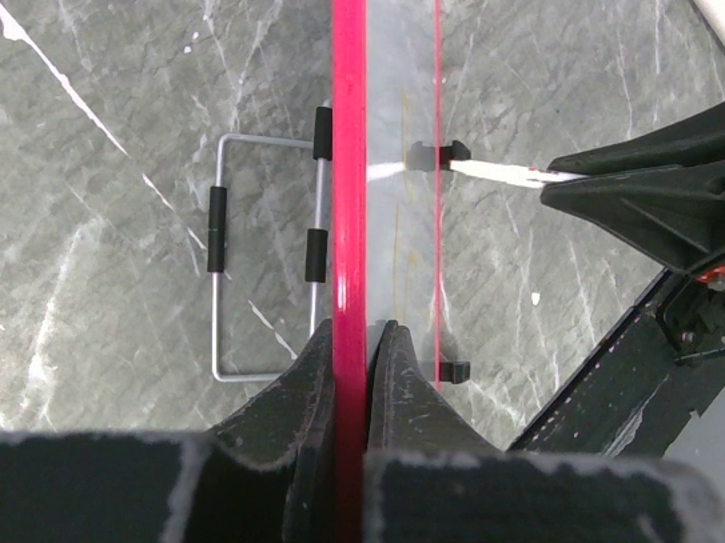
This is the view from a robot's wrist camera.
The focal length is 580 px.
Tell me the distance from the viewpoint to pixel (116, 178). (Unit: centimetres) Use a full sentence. In this image, the depth of pixel (116, 178) is roughly 34.0 centimeters.
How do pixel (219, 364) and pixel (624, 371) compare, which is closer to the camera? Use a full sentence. Looking at pixel (219, 364) and pixel (624, 371), the camera sits closer to pixel (219, 364).
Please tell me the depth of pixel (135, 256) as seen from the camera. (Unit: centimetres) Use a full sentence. The depth of pixel (135, 256) is 34.3 centimeters.
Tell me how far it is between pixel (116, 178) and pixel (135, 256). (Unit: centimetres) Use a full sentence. The real-world distance between pixel (116, 178) and pixel (135, 256) is approximately 4.7 centimeters.
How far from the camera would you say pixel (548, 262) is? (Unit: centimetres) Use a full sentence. Seen from the camera, pixel (548, 262) lies at a depth of 45.6 centimeters.
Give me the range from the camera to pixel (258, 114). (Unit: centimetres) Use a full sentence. Looking through the camera, pixel (258, 114) is about 37.0 centimeters away.
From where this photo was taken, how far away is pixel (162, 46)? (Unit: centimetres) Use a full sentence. Pixel (162, 46) lies at roughly 34.9 centimeters from the camera.
